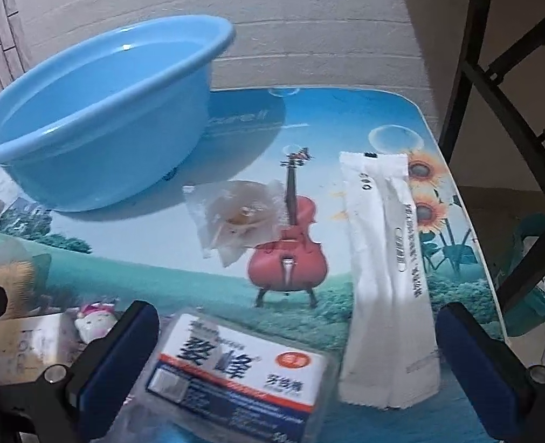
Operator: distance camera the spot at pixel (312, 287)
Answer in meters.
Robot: about 0.181 meters
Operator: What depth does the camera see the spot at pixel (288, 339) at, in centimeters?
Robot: about 16.1 centimeters
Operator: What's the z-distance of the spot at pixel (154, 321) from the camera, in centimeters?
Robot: about 10.4 centimeters
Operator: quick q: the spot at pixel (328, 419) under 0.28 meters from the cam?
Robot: yes
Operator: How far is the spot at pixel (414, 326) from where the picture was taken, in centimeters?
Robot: about 13.7 centimeters
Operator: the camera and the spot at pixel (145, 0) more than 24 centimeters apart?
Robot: yes
